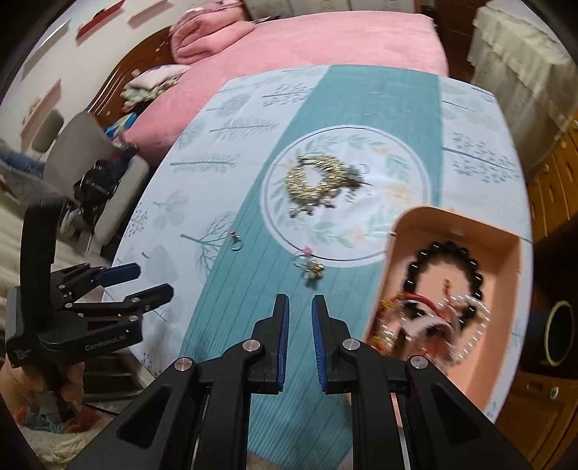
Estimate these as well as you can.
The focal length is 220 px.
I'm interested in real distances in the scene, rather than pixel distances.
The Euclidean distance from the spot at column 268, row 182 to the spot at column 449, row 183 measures 22.9 cm.
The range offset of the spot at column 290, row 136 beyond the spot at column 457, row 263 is 12.2 cm.
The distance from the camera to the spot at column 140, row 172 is 82.2 cm.
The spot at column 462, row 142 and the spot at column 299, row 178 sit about 23.9 cm from each other.
